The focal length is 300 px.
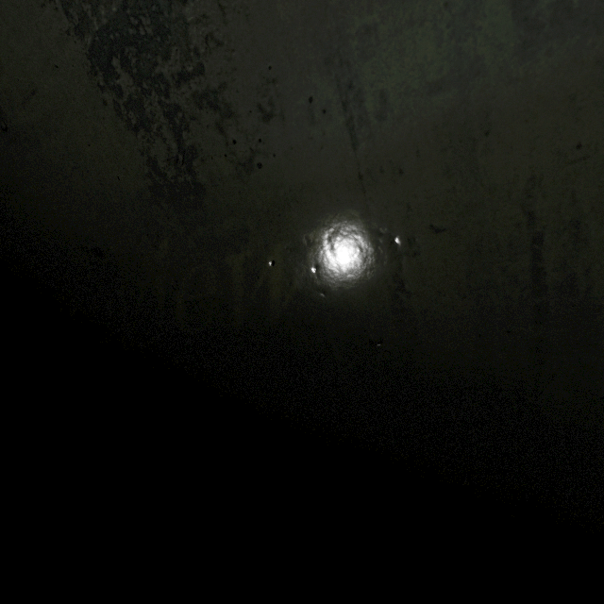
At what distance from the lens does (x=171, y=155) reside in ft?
2.68

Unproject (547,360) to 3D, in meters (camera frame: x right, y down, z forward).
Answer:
(0.56, 0.13, 0.68)

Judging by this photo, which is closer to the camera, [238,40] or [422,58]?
[422,58]

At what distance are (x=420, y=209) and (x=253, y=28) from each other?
494 mm

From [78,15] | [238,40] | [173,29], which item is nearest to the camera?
[238,40]

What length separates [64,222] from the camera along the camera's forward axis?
115 cm

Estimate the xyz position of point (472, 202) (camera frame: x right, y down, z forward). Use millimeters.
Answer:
(335, -196, 595)

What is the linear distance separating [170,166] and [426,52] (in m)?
0.66

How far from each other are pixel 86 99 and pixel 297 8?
66 cm

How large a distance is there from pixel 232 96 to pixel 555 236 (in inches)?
28.6

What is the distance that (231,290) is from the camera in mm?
970

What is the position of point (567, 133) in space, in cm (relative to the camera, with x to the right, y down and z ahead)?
(44, -28, 50)

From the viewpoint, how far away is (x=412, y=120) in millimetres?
569

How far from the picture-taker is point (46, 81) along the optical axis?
866mm

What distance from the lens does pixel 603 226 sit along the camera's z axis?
0.53m

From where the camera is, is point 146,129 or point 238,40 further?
point 146,129

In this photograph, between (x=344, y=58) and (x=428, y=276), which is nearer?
(x=344, y=58)

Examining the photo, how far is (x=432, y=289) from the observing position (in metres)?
0.71

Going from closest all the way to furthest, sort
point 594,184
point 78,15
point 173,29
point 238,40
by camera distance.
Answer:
1. point 594,184
2. point 238,40
3. point 173,29
4. point 78,15

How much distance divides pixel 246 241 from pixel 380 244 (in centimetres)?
37

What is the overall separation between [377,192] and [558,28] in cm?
34

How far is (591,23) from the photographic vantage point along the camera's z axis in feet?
1.42

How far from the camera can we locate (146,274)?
43.4 inches
